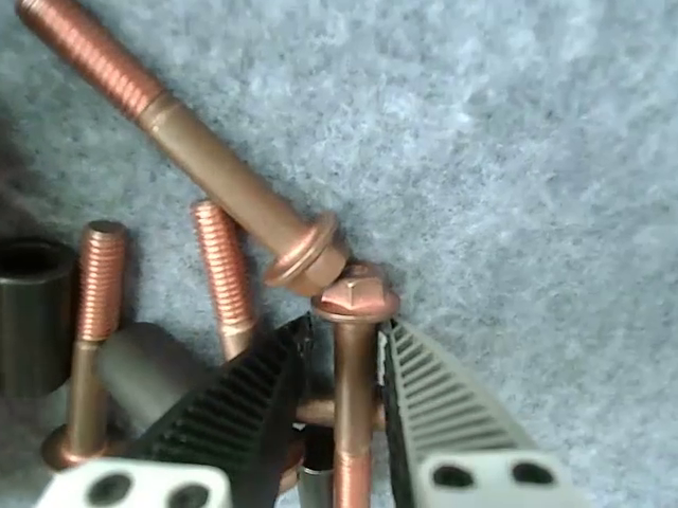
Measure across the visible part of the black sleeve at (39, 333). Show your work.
Physical span ≈ 3.8 cm
Edges: (39, 238), (39, 396)
Apparent span = 396 - 238 = 158 px
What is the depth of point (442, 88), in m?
0.10
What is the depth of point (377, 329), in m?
0.11
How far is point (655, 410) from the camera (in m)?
0.14
